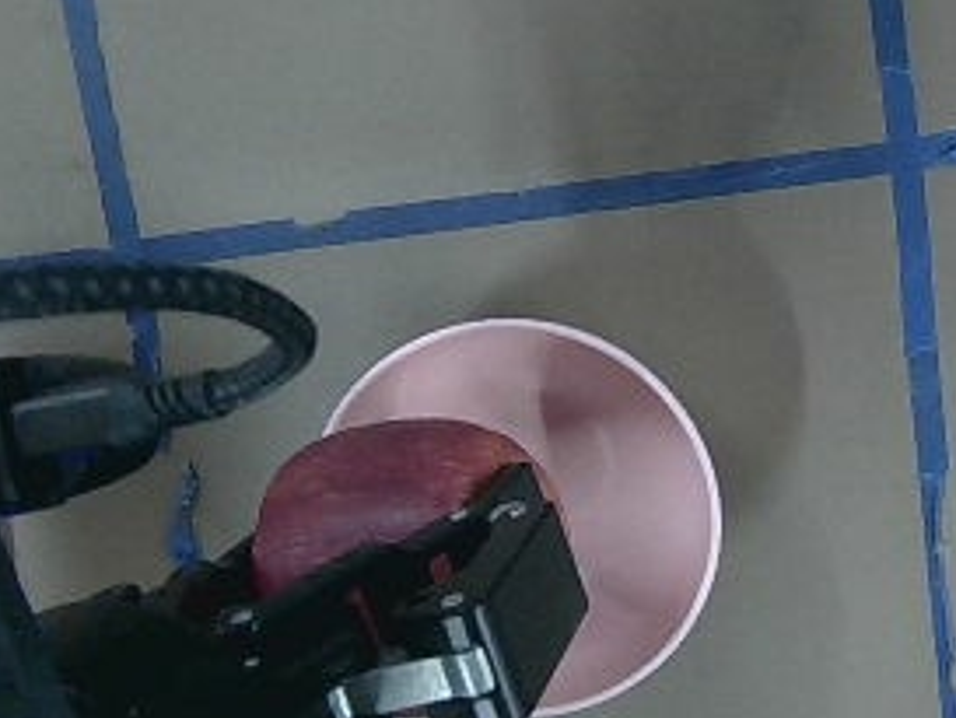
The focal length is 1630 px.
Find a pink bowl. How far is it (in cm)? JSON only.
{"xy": [625, 460], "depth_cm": 51.5}
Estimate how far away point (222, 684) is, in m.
0.288
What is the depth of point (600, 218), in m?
0.503
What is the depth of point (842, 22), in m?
0.488
